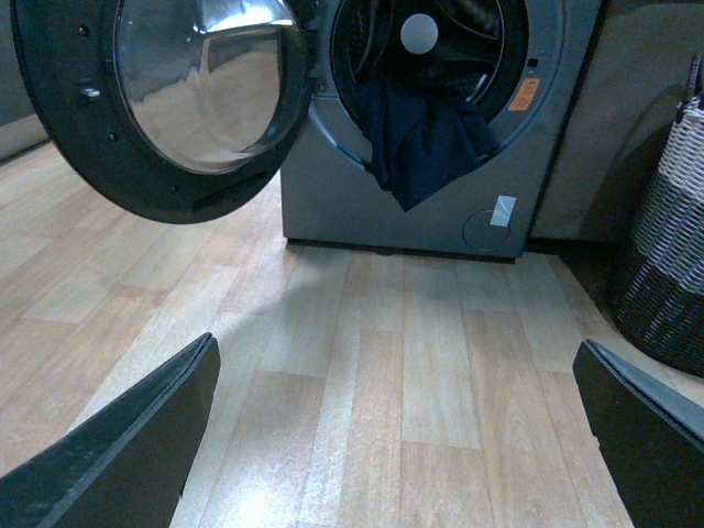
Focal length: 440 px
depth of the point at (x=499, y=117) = 92.0 cm
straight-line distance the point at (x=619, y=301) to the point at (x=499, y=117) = 48.8 cm
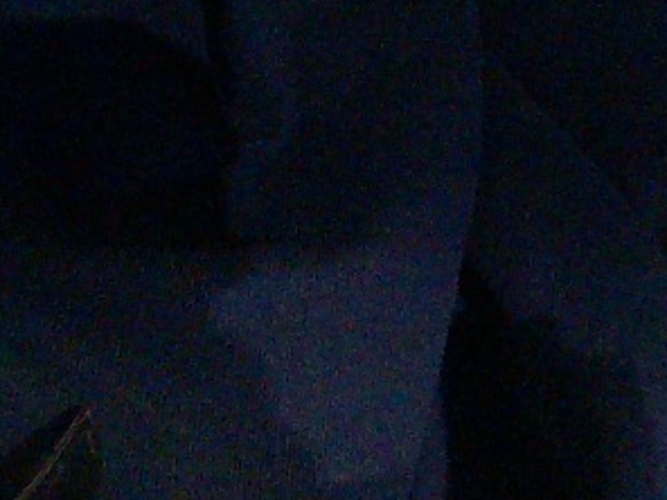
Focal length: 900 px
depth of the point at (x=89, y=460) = 9.6 cm
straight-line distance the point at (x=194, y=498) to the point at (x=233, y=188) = 6.3 cm
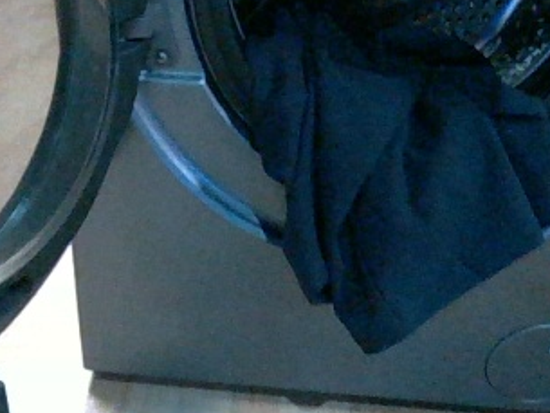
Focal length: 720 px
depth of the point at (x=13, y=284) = 52.4 cm
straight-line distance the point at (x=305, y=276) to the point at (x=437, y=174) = 14.6 cm
